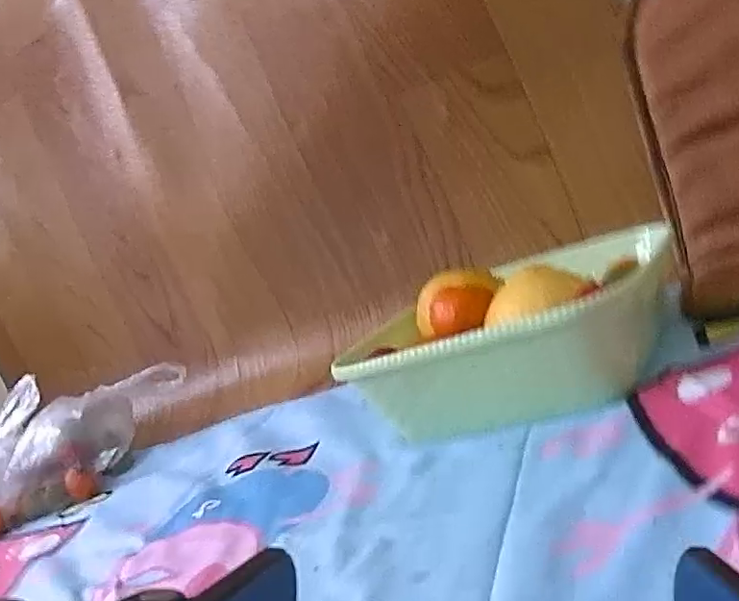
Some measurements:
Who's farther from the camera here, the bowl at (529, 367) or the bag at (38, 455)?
the bag
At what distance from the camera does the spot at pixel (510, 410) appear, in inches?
roughly 12.9 in
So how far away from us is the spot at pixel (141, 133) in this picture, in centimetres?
roughly 61.8 cm
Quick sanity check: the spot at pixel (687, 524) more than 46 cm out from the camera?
no
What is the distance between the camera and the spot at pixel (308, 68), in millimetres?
roughly 541 mm
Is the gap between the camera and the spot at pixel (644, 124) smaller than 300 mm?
no
